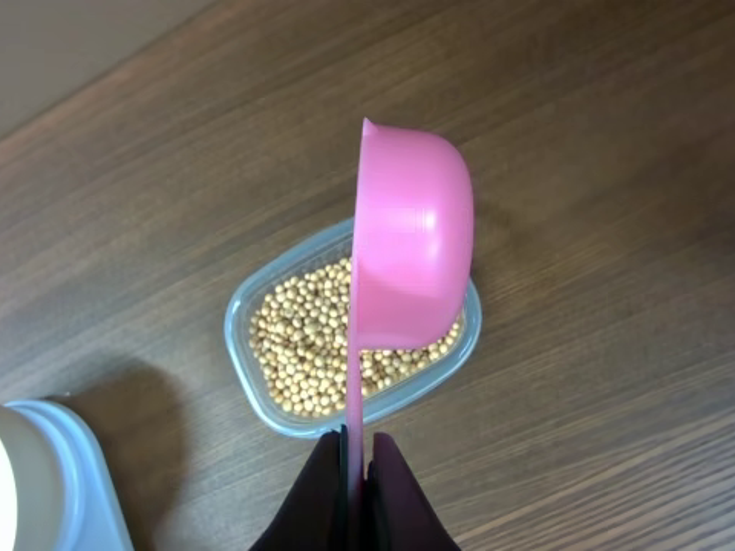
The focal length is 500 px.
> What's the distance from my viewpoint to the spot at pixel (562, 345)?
35.6 cm.
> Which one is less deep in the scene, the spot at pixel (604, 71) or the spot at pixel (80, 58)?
The spot at pixel (604, 71).
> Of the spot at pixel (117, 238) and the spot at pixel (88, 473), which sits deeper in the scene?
The spot at pixel (117, 238).
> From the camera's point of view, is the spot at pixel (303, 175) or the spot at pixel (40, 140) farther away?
The spot at pixel (40, 140).
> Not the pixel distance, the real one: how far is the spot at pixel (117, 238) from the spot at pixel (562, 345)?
38.7 cm.
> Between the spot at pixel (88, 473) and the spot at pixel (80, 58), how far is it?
37.3 cm.
